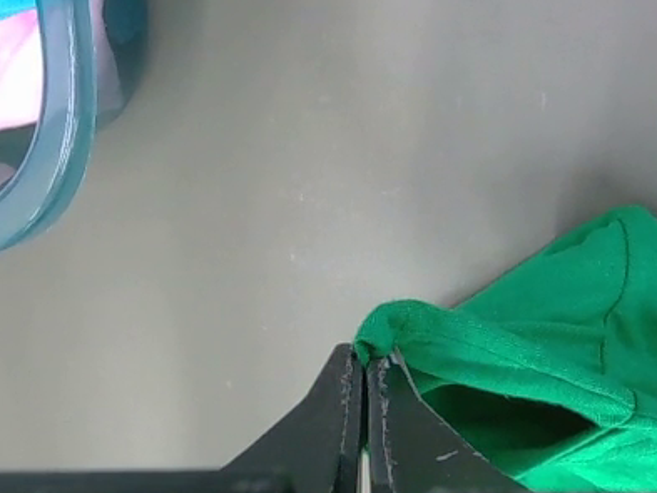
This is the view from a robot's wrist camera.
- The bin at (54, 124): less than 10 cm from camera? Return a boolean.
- false
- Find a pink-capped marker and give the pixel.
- There isn't a pink-capped marker in this view.
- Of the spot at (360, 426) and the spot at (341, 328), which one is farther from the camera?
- the spot at (341, 328)
